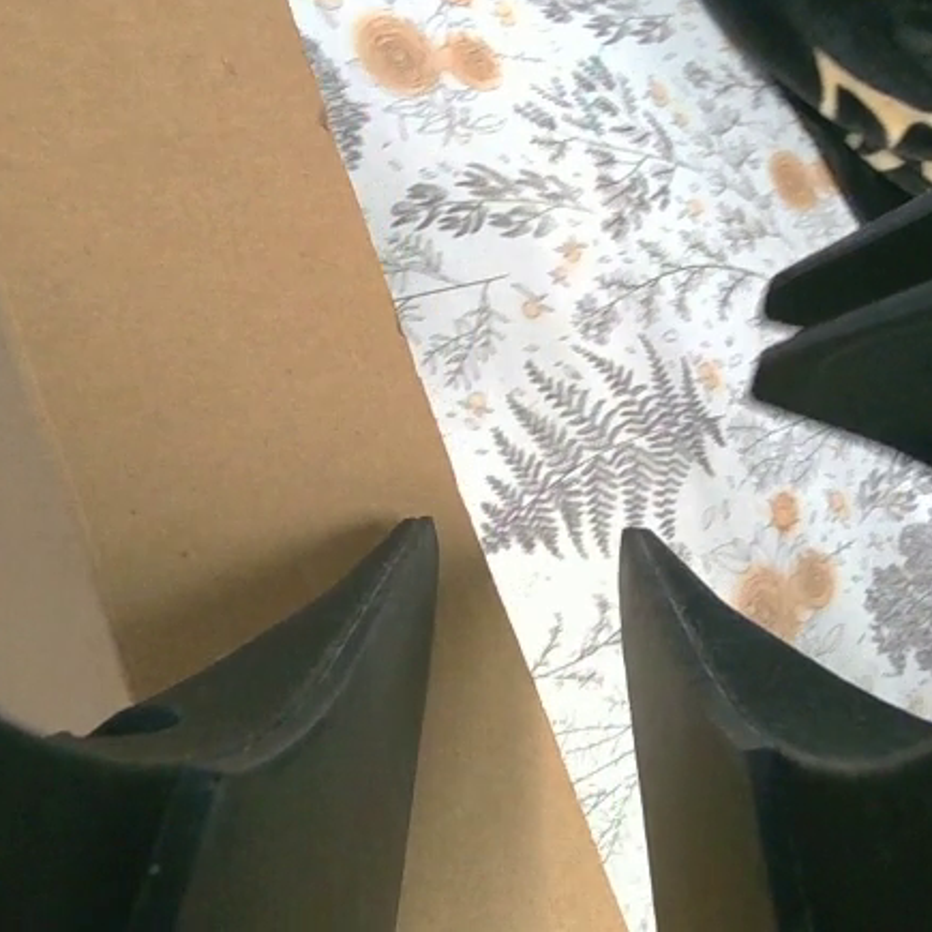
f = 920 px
> Is the box at pixel (168, 427) left or right of the robot hand?
Left.
> Compute the distance along the gripper's forward axis from the finger tips to the box at pixel (168, 427).
0.8cm.
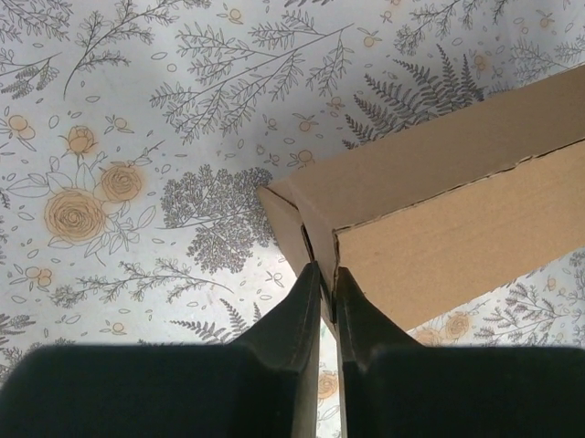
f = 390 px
> Is the box at pixel (446, 207) left or right of the robot hand?
Right.
> Compute the distance along the gripper's forward axis from the finger tips to the box at pixel (446, 207).
1.9cm.
